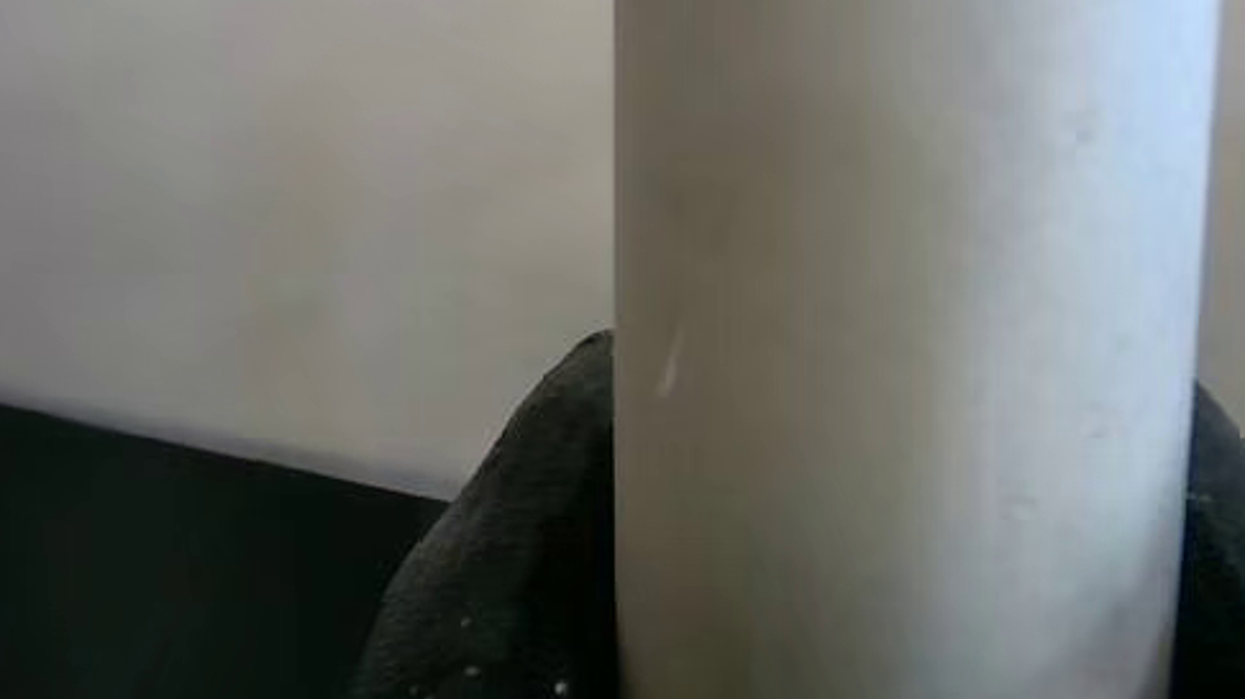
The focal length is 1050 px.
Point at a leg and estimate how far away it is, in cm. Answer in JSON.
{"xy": [915, 234], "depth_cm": 5.5}
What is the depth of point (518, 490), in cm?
6.8
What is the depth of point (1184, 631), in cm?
6.4
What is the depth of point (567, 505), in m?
0.07
